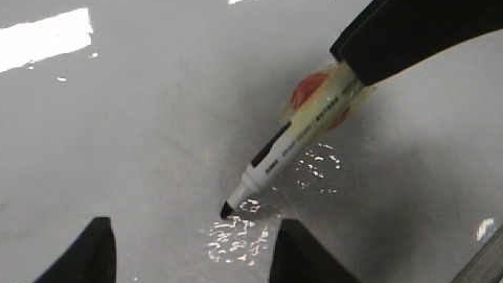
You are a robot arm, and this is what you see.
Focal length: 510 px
To line the gripper up with the marker at (329, 101), it needs to move 67 millimetres to the right.
